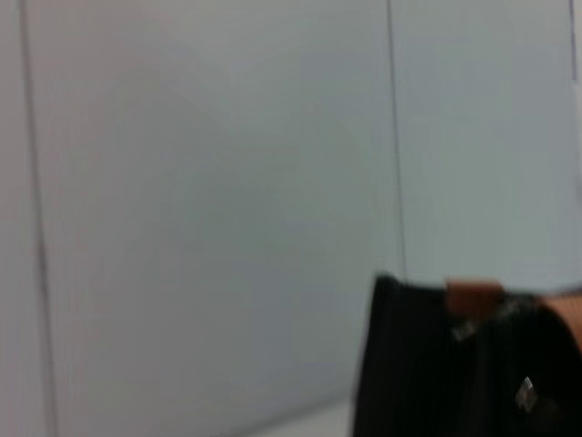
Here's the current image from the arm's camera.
Input: When you look at this photo, can you tell me which of the two, the surface at x=497, y=250 or the surface at x=58, y=101, is positioned farther away from the camera that took it? Format: JSON
Output: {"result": "surface at x=497, y=250"}
Input: does the camera sit more than 90 cm from the surface at x=86, y=131
Format: JSON
Output: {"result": false}
Input: Distance from the surface at x=483, y=145 to the surface at x=128, y=416 in centimetres? Format: JSON
Output: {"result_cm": 56.5}
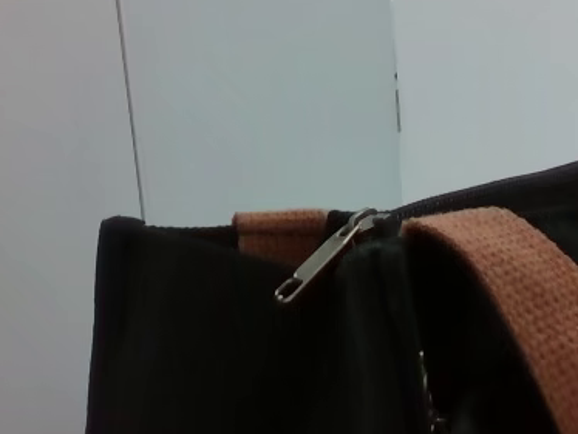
Input: When you look at this photo, can you tell me which of the two, the surface at x=380, y=98 or the surface at x=65, y=340, is positioned farther away from the camera that took it? Format: JSON
Output: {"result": "surface at x=380, y=98"}
Input: does the camera sit more than 30 cm from the surface at x=115, y=25
Format: JSON
Output: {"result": true}
Input: Distance from the surface at x=380, y=98 to the surface at x=153, y=10 in centimetres? Format: JSON
Output: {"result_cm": 34.4}
